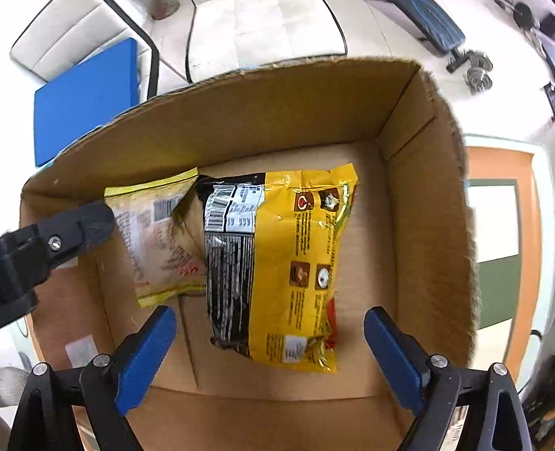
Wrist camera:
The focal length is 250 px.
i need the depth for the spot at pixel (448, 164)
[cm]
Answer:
9.2 cm.
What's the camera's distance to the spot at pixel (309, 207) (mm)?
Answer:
161 mm.
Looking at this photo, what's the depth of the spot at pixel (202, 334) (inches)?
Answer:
8.5 in.
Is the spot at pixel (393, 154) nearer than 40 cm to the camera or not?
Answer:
Yes.
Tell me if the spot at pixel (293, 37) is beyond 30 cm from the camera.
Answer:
Yes.
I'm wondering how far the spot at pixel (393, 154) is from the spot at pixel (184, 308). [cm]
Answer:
22.4 cm.
